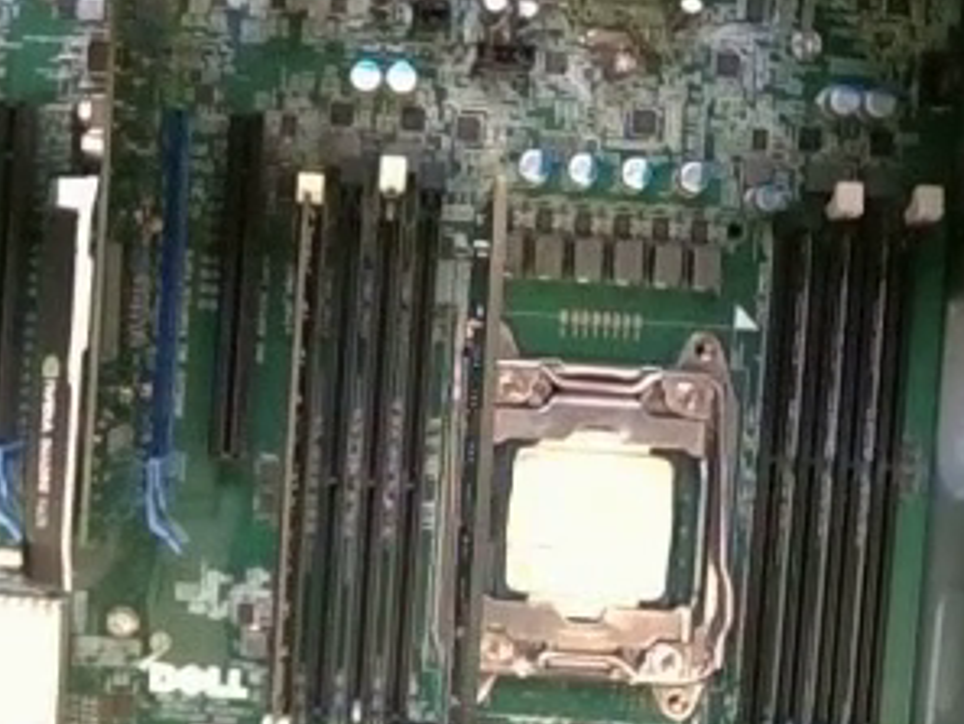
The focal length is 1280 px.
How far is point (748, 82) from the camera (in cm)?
33.6
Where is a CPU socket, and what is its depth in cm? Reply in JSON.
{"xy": [602, 534], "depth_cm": 33.2}
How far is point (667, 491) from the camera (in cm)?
33.3
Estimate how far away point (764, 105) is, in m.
0.336
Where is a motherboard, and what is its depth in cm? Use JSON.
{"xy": [618, 131], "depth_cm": 33.7}
